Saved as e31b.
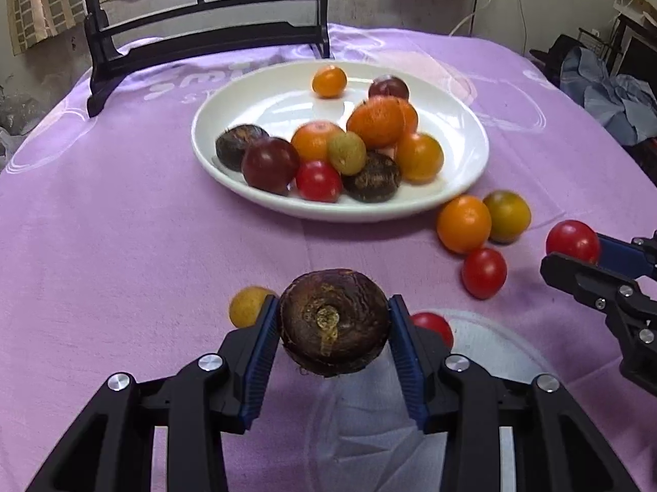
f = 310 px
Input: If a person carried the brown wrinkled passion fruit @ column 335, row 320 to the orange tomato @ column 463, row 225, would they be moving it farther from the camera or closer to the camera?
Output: Farther
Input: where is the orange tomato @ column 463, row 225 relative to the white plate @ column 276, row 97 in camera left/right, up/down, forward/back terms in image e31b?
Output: Right by 14.0 cm, down by 13.8 cm, back by 13.1 cm
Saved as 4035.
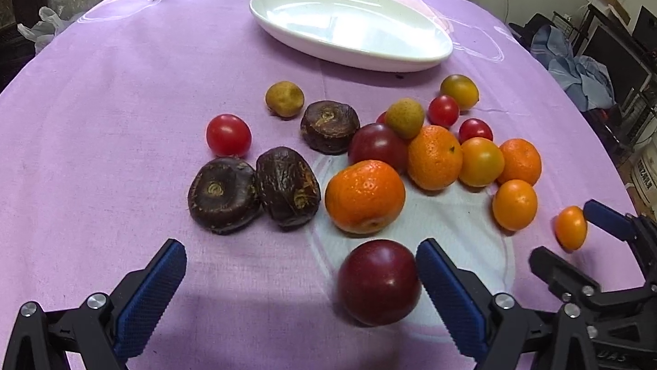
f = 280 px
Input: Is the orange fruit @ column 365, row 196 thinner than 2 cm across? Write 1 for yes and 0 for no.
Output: 0
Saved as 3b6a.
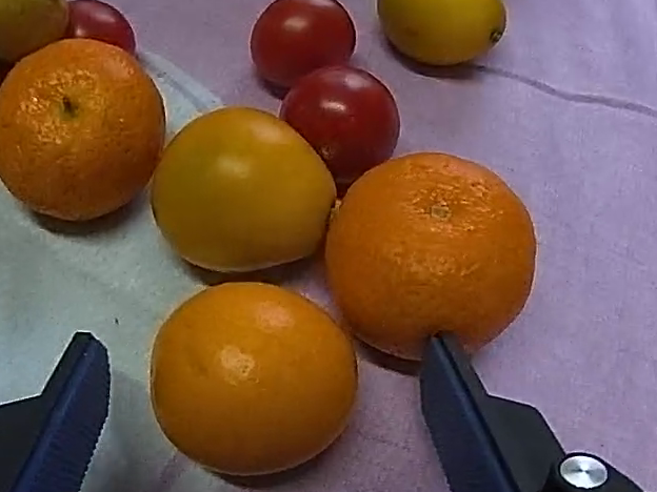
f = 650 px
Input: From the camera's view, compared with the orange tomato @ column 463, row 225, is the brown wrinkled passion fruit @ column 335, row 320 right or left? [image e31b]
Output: Left
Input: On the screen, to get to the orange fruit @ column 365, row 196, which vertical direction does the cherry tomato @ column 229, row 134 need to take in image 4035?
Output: Down
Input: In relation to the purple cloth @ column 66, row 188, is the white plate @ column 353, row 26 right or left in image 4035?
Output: Right
